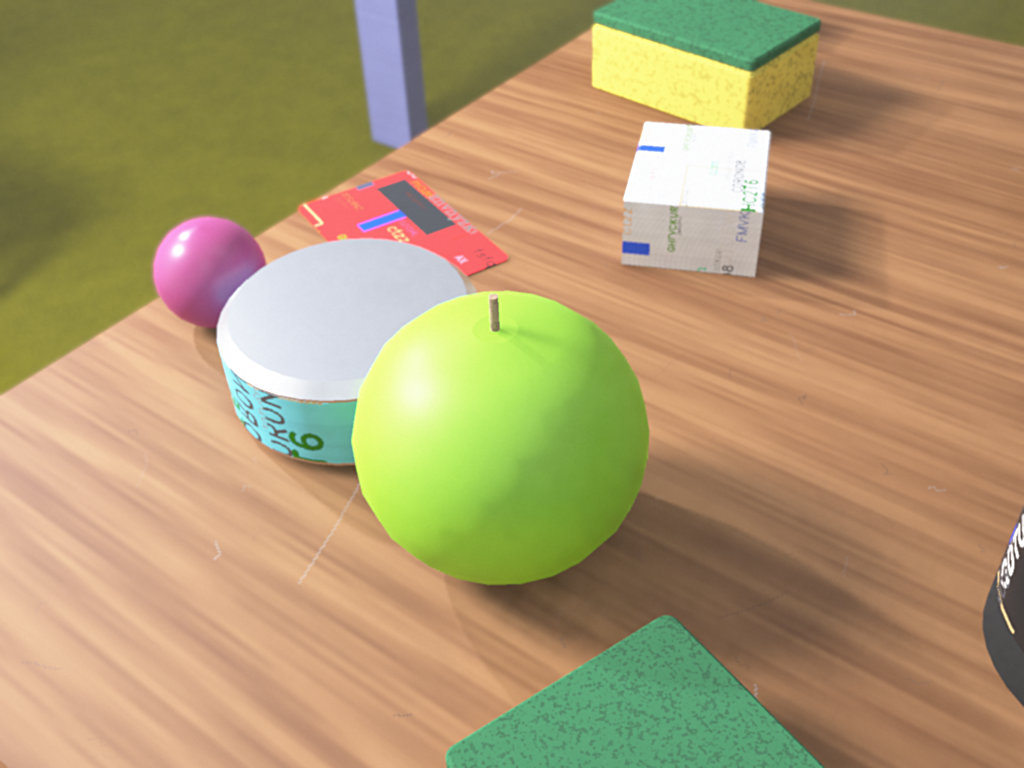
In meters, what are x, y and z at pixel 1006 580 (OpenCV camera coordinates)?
(0.124, 0.049, 0.270)

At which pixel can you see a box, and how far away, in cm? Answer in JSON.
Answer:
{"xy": [696, 199], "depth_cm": 39.9}

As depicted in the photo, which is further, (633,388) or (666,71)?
(666,71)

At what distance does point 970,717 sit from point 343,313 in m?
0.212

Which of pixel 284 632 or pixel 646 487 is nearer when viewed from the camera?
pixel 284 632

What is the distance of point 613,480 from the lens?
26.9 centimetres

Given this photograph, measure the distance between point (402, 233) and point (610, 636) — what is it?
8.37 inches

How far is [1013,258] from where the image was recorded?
41.5 cm

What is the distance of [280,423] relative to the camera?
12.98 inches

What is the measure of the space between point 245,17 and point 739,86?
7.810 ft

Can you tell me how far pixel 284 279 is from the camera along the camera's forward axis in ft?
1.179

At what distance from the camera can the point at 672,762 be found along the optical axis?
0.228 meters

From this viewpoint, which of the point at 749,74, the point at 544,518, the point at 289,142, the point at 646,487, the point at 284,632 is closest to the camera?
the point at 544,518

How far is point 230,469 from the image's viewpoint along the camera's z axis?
342 millimetres

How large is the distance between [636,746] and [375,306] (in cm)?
16.9

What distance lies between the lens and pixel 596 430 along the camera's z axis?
0.863 feet

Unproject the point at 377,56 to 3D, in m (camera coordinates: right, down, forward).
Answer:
(-0.246, -0.599, 1.970)

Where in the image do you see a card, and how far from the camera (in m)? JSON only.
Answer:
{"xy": [404, 220], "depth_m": 0.449}

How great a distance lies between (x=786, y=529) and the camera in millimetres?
315
